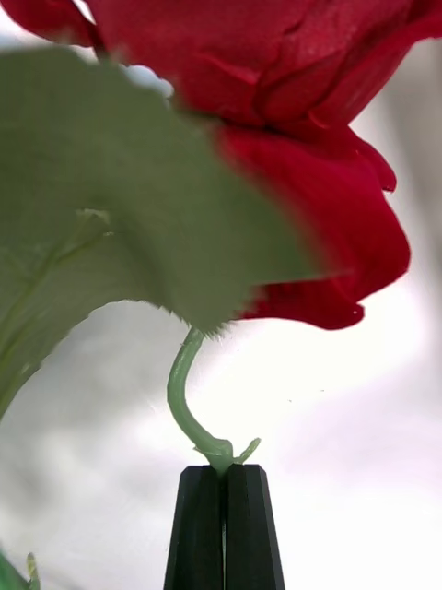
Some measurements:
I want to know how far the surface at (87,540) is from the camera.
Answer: 19.3 cm.
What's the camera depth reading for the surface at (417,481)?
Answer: 19.5 cm.
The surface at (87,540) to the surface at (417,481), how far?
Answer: 18.2 cm.
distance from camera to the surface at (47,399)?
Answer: 17.3 cm.
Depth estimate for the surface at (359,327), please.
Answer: 17.3 cm.
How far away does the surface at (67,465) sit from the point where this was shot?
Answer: 18.2 cm.
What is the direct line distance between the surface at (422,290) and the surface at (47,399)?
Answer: 18.6 cm.
